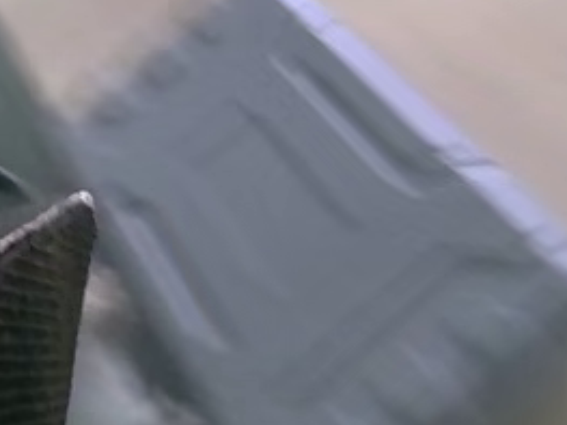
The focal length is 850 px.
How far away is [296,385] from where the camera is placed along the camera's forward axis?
24.0cm

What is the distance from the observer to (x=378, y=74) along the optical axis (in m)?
0.273

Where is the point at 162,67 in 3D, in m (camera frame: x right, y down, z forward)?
(-0.045, -0.054, 0.315)

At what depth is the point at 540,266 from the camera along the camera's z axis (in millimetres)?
217

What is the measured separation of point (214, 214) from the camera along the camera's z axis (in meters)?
0.276

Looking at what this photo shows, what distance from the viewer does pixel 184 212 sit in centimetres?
28.3

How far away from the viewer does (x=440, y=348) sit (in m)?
0.222

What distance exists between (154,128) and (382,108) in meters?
0.088

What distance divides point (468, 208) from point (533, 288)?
3.0 cm

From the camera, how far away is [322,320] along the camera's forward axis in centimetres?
24.3

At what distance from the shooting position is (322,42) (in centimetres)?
28.6

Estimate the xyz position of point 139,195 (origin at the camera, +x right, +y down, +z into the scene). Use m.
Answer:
(-0.050, -0.006, 0.295)

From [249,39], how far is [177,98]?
0.033 m

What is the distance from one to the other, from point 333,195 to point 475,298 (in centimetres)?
5.7

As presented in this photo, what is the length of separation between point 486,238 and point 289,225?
62 mm

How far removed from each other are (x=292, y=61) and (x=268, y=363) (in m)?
0.104

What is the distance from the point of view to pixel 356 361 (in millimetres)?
234

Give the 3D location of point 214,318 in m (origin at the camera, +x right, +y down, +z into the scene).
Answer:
(-0.021, 0.032, 0.261)
